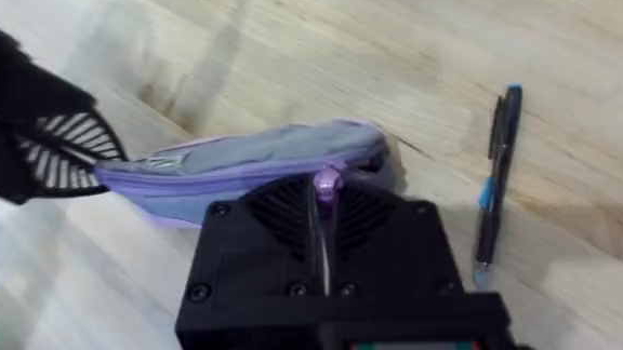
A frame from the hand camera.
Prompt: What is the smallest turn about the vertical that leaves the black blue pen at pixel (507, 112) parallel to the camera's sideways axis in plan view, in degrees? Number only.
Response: 77

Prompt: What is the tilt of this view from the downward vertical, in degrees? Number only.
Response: 19

